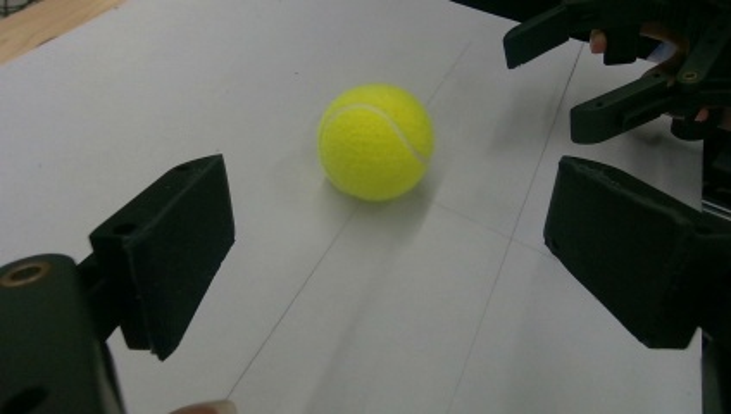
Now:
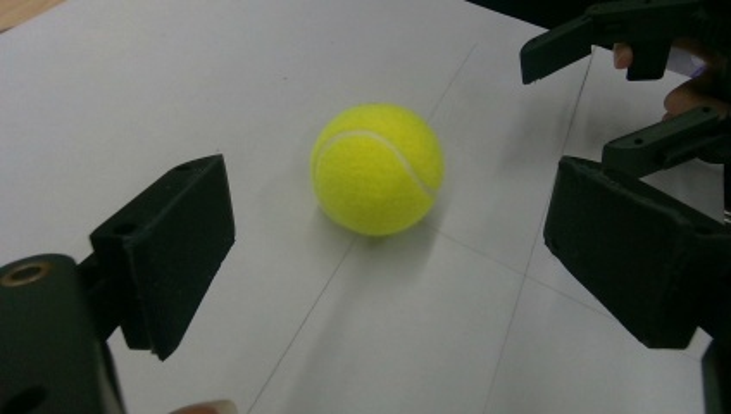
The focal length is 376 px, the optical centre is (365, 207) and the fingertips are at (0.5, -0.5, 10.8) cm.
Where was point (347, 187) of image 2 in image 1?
[347, 152]
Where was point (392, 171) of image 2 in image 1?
[386, 137]
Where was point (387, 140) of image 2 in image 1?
[381, 111]
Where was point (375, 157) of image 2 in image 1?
[371, 125]
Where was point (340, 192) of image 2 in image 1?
[342, 157]
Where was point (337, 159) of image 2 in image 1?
[338, 128]
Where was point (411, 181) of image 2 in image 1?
[403, 146]
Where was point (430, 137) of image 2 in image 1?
[420, 110]
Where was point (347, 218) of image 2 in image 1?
[348, 182]
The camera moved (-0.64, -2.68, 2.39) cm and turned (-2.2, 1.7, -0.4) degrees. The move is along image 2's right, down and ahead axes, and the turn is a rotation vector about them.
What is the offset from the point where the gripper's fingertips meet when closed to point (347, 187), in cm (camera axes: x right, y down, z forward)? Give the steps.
Same point in image 1: (347, 152)
Lens distortion: small
Corrected for the turn = (347, 152) rotated by (2.2, -1.7, 0.4) degrees = (336, 137)
Shift in y = 137 − 187 = -50 px
Pixels from centre = 137 − 207 = -70 px
Depth = (focal length × move down − pixels from centre × move ahead) ÷ shift = (376 × (-2.68) − (-70) × 2.39) ÷ (-50) = (-1007.68 − (-167.3)) ÷ (-50) = -840.38 ÷ (-50) = 16.8 cm
Right of the camera = (x − centre x) × depth ÷ focal length = (347 − 365) × 16.8 ÷ 376 = -0.8 cm
Down from the camera = (y − centre y) × depth ÷ focal length = (187 − 207) × 16.8 ÷ 376 = -0.9 cm
Offset = (right, down, depth) − fingertips = (-0.8, -0.9, 16.8) − (0.5, -0.5, 10.8) = (-1.3, -0.4, 6.0) cm
If I closed now, would that point be between the fingertips? no
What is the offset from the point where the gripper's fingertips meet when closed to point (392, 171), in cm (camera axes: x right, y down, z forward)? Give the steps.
Same point in image 1: (386, 137)
Lens distortion: small
Corrected for the turn = (386, 137) rotated by (2.2, -1.7, 0.4) degrees = (375, 122)
Shift in y = 122 − 171 = -49 px
Pixels from centre = 122 − 207 = -85 px
Depth = (focal length × move down − pixels from centre × move ahead) ÷ shift = (376 × (-2.68) − (-85) × 2.39) ÷ (-49) = (-1007.68 − (-203.15)) ÷ (-49) = -804.53 ÷ (-49) = 16.4 cm
Right of the camera = (x − centre x) × depth ÷ focal length = (392 − 365) × 16.4 ÷ 376 = 1.2 cm
Down from the camera = (y − centre y) × depth ÷ focal length = (171 − 207) × 16.4 ÷ 376 = -1.6 cm
Offset = (right, down, depth) − fingertips = (1.2, -1.6, 16.4) − (0.5, -0.5, 10.8) = (0.7, -1.1, 5.6) cm
If I closed now, would that point be between the fingertips? no
